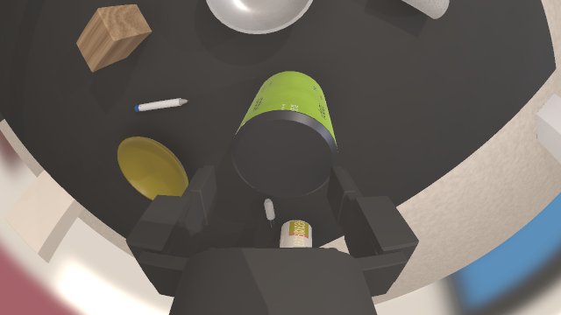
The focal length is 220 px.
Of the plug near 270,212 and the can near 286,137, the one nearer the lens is the can.
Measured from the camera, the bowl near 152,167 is 0.308 m away.
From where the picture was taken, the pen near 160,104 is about 0.235 m away.
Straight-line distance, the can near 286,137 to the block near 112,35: 0.188 m.
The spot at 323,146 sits 0.133 m from the camera.
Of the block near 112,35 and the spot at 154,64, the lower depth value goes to the block near 112,35.
